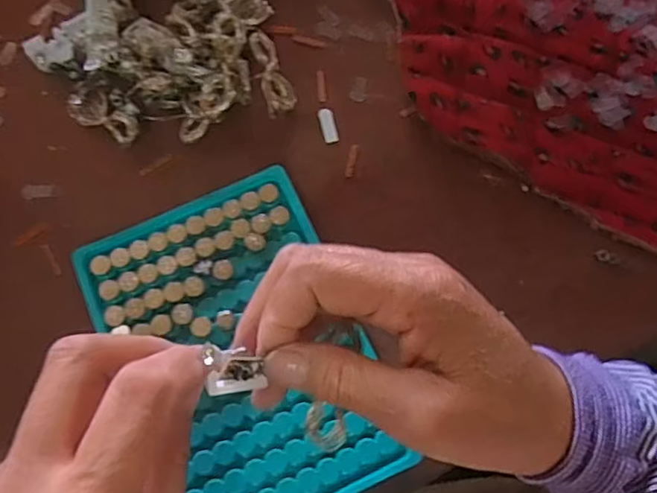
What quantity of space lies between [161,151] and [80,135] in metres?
0.055

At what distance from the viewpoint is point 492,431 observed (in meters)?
0.205

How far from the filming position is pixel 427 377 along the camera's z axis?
207 millimetres

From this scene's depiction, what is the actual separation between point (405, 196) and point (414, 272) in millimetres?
158

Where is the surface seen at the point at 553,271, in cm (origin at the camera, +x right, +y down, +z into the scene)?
(13.3, 1.5, 34.3)

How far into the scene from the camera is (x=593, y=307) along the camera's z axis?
334mm

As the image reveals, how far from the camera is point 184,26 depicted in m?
0.372

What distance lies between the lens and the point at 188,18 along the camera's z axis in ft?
1.230

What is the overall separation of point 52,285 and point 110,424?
7.52 inches

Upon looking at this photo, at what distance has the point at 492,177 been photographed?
0.356m

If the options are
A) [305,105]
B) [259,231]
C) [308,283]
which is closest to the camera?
[308,283]

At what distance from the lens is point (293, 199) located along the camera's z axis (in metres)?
0.344

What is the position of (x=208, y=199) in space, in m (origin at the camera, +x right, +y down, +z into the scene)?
(-0.071, -0.028, 0.345)

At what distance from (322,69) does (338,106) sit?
29 mm

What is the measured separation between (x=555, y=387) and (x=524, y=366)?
0.018 metres

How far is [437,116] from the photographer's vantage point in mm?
362

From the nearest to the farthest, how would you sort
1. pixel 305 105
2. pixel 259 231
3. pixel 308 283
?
pixel 308 283 → pixel 259 231 → pixel 305 105

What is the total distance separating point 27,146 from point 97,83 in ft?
0.203

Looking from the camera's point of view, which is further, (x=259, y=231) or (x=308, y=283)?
(x=259, y=231)

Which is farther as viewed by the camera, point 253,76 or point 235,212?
point 253,76

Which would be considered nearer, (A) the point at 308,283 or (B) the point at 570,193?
(A) the point at 308,283

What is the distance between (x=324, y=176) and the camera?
0.360m

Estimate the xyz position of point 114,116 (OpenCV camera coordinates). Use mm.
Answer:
(-133, -81, 360)
